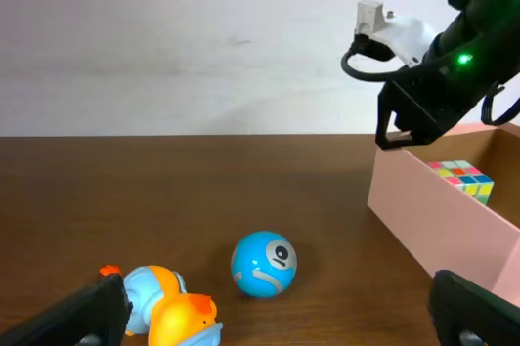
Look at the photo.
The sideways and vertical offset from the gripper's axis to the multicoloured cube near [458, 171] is 21.3 cm to the right and 9.0 cm down.
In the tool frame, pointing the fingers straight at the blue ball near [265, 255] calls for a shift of 1.3 cm to the left and 10.1 cm down.
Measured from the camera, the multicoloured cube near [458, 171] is 38.0 cm away.
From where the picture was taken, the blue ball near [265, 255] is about 26.1 cm away.
